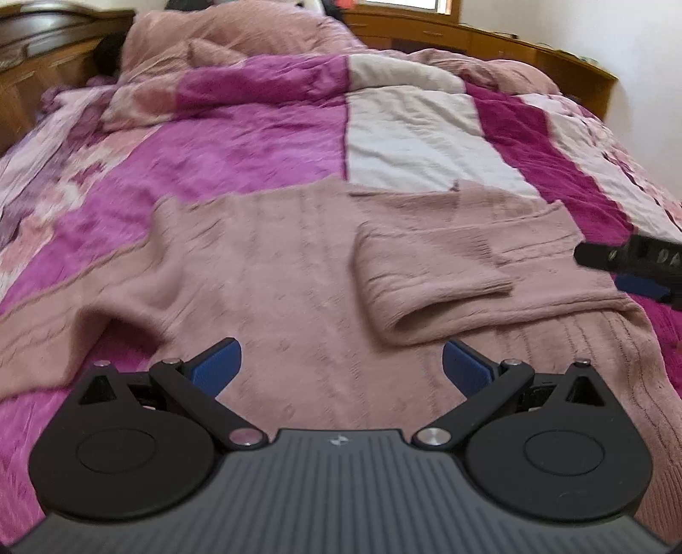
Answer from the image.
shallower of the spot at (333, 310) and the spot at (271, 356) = The spot at (271, 356).
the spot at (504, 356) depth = 20.6 cm.
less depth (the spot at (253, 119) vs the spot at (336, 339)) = The spot at (336, 339).
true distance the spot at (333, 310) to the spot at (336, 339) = 2.7 cm.
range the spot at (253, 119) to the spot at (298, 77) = 15.7 cm.
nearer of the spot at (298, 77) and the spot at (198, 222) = The spot at (198, 222).
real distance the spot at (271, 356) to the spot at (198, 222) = 18.0 cm.
